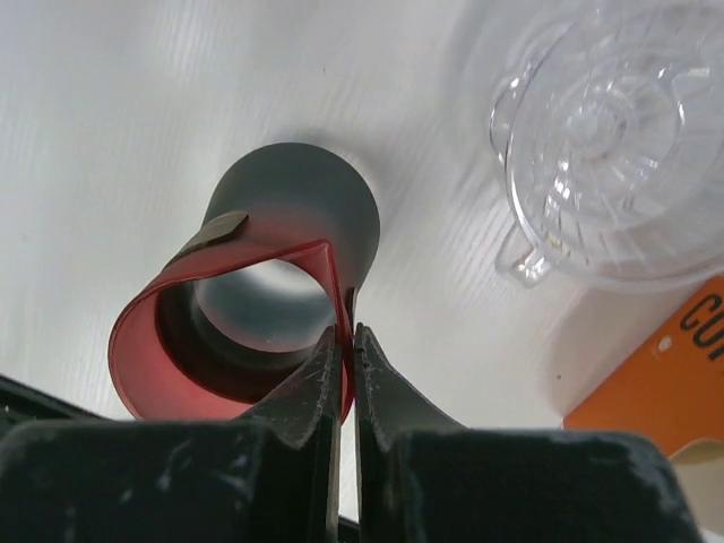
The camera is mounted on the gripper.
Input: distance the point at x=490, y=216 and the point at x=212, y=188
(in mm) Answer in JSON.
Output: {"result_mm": 160}
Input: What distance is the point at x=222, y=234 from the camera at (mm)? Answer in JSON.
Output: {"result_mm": 145}
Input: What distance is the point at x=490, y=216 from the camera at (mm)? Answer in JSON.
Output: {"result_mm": 247}
